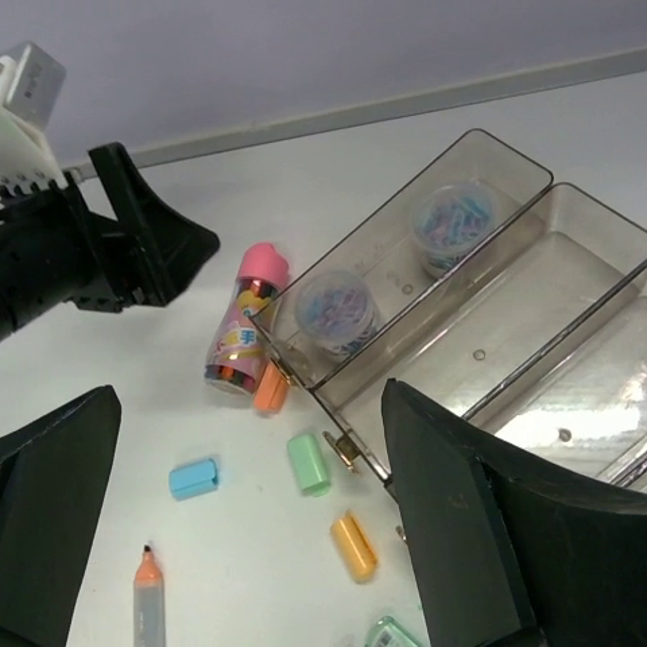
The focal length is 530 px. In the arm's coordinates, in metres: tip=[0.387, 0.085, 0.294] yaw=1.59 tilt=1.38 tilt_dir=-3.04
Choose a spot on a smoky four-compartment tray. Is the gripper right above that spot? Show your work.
Smoky four-compartment tray: pixel (508, 324)
Spot straight below the gripper: (408, 521)
Error right in the picture: about 0.093 m
Error up in the picture: about 0.132 m
Picture right, in the arm's axes = (cos(yaw), sin(yaw)) = (cos(1.59), sin(1.59)) = (-0.019, 1.000)
Picture up, in the arm's axes = (-sin(yaw), cos(yaw)) = (-1.000, -0.019)
Move = error right * picture right + error up * picture up = 0.093 * (-0.019, 1.000) + 0.132 * (-1.000, -0.019) = (-0.134, 0.090) m
Goal = tip + move = (0.387, 0.085) + (-0.134, 0.090) = (0.253, 0.175) m
Distance to move = sqrt((-0.134)^2 + 0.090^2) = 0.161 m
Lined up (within 0.02 m)? 0.161 >= 0.02, so no
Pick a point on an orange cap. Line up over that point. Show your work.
Orange cap: pixel (270, 388)
Spot straight below the gripper: (408, 521)
Error right in the picture: about -0.092 m
Error up in the picture: about 0.104 m
Picture right, in the arm's axes = (cos(yaw), sin(yaw)) = (cos(1.59), sin(1.59)) = (-0.019, 1.000)
Picture up, in the arm's axes = (-sin(yaw), cos(yaw)) = (-1.000, -0.019)
Move = error right * picture right + error up * picture up = -0.092 * (-0.019, 1.000) + 0.104 * (-1.000, -0.019) = (-0.102, -0.094) m
Goal = tip + move = (0.387, 0.085) + (-0.102, -0.094) = (0.285, -0.009) m
Distance to move = sqrt((-0.102)^2 + (-0.094)^2) = 0.139 m
Lined up already (within 0.02 m)? 0.139 >= 0.02, so no
